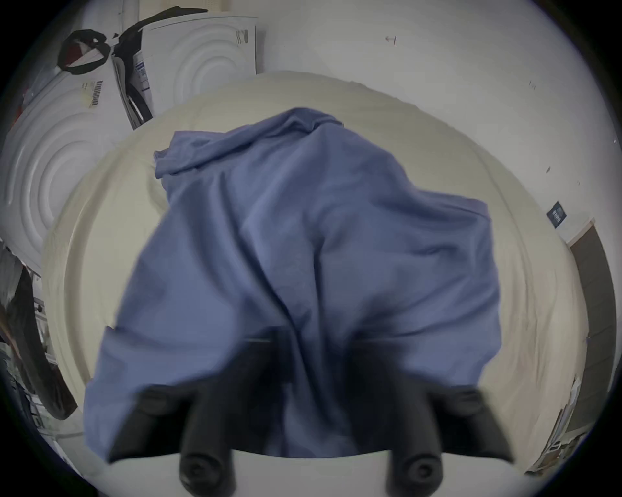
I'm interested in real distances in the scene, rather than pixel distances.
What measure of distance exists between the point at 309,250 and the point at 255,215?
0.06m

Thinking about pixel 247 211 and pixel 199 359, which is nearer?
pixel 199 359

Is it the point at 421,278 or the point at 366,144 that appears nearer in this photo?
the point at 421,278

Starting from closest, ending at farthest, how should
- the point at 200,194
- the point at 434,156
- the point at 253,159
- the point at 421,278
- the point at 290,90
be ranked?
the point at 421,278
the point at 200,194
the point at 253,159
the point at 434,156
the point at 290,90

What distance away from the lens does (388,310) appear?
0.14 meters

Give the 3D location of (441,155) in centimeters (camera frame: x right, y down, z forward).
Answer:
(24.1, -17.3, 25.6)

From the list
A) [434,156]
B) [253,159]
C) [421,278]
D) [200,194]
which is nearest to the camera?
[421,278]

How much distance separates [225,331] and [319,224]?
11.9cm

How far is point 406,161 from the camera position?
215 millimetres

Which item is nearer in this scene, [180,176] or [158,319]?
[158,319]

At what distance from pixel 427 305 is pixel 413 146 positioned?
256 mm

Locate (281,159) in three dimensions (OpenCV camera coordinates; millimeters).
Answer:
(-35, -105, 198)

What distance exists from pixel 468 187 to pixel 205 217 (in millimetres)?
374

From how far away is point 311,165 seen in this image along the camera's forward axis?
19.0cm

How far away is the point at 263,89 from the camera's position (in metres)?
0.35

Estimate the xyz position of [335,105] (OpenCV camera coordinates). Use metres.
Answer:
(0.050, -0.297, 0.303)

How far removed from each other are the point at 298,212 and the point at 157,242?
0.477 ft

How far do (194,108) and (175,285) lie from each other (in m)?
0.41

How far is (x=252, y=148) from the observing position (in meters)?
0.21

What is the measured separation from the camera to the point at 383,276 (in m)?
0.15

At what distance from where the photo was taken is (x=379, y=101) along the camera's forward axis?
0.40 m

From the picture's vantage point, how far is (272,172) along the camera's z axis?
0.619 ft

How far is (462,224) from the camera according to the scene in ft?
0.60
